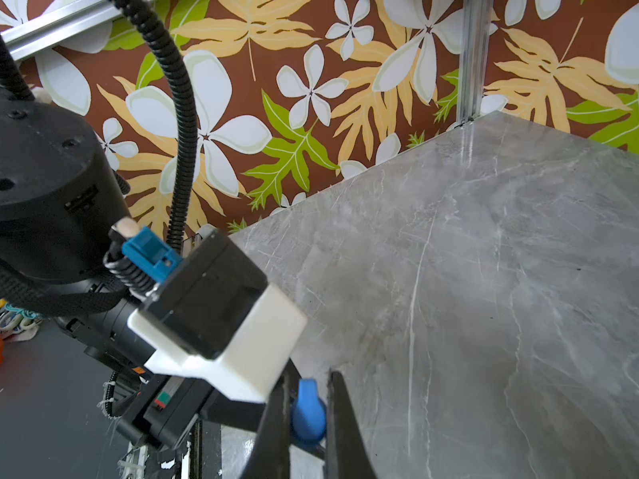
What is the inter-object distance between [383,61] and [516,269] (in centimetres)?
45.4

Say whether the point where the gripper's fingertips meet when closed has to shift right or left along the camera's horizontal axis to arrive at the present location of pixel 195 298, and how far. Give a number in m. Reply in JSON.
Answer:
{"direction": "left", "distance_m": 0.027}

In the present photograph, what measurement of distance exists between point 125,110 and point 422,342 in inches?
23.15

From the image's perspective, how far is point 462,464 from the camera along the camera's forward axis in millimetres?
257

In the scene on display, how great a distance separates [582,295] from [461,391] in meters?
0.179

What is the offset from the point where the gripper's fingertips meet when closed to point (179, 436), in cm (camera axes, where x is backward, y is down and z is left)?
(-2.5, 3.5, 5.6)

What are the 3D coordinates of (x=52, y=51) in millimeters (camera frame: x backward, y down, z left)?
(-381, -269, 410)

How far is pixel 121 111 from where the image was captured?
1.483ft

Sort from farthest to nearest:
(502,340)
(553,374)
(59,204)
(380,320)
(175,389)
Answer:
(380,320) → (502,340) → (553,374) → (175,389) → (59,204)

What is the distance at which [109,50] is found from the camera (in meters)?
0.404

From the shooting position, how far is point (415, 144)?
0.721m

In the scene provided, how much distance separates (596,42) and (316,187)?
1.704 feet

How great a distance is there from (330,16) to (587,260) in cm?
53.0

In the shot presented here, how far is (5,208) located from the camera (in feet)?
0.277

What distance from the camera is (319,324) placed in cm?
39.0

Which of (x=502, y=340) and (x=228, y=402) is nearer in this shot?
(x=228, y=402)

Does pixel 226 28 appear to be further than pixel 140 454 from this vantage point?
Yes

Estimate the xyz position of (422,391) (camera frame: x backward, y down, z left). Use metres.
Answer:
(-0.303, 0.155, -0.110)

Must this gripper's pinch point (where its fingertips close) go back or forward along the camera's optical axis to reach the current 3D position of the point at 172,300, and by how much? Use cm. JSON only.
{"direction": "back", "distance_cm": 2.3}

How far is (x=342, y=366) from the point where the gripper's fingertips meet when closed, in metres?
0.269

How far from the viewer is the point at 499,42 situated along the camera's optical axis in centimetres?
58.0

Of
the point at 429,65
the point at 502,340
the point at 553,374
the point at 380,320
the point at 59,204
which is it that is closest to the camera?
the point at 59,204

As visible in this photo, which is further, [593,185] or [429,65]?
[429,65]

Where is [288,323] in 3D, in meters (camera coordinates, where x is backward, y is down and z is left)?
(-0.091, 0.027, 0.011)

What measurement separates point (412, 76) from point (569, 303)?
1.663 ft

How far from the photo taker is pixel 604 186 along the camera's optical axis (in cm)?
42.5

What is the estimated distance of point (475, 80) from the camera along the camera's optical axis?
2.111 feet
